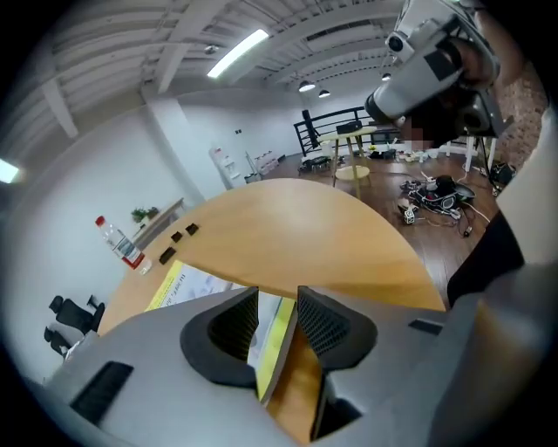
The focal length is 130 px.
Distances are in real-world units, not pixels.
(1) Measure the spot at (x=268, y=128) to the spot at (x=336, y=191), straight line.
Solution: A straight line from the spot at (x=268, y=128) to the spot at (x=336, y=191) would be 461 centimeters long.
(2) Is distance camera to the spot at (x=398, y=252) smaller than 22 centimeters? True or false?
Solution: true
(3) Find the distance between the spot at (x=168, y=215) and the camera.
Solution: The spot at (x=168, y=215) is at a depth of 127 centimeters.
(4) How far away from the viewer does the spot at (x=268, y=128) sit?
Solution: Seen from the camera, the spot at (x=268, y=128) lies at a depth of 372 centimeters.
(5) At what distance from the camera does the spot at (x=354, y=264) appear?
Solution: The spot at (x=354, y=264) lies at roughly 13 centimeters from the camera.
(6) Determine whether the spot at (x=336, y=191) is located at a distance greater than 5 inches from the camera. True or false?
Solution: true
